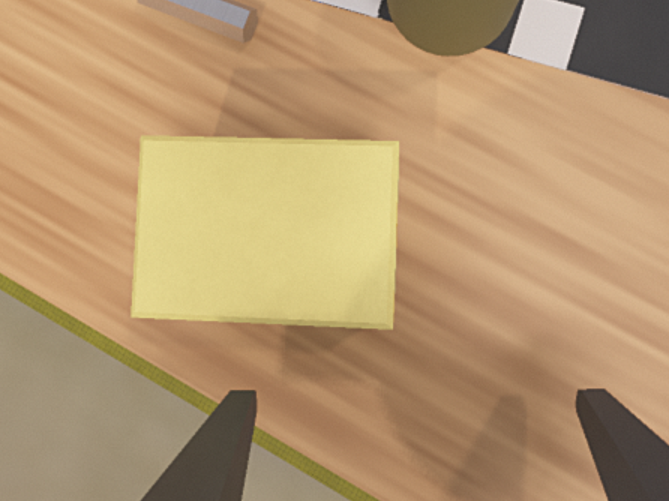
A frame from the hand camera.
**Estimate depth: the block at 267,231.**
The picture puts the block at 267,231 at a depth of 111 millimeters.

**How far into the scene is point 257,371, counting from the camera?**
Relative to the camera, point 257,371 sits at a depth of 151 millimeters.

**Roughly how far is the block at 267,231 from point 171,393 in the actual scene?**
Going straight from the block at 267,231 to point 171,393 covers 1027 millimeters.

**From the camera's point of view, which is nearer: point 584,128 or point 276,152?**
Measured from the camera, the closer of point 584,128 and point 276,152 is point 276,152.

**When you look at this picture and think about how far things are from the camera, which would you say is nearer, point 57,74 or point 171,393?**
Between point 171,393 and point 57,74, the nearer to the camera turns out to be point 57,74.

